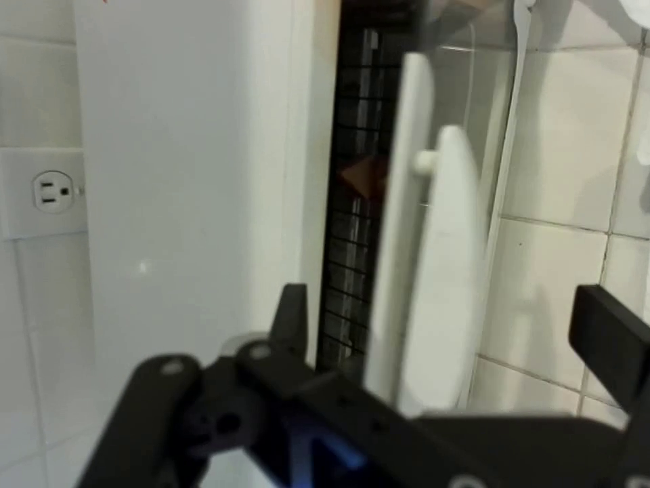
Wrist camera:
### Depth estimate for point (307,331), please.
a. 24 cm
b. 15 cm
b.

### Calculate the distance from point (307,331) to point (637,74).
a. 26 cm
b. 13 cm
a.

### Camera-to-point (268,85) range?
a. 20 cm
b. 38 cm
a.

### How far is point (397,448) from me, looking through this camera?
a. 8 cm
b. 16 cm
a.

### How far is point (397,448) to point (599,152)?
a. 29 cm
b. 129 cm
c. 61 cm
a.

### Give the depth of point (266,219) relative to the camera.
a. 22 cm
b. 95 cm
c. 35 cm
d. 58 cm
a.

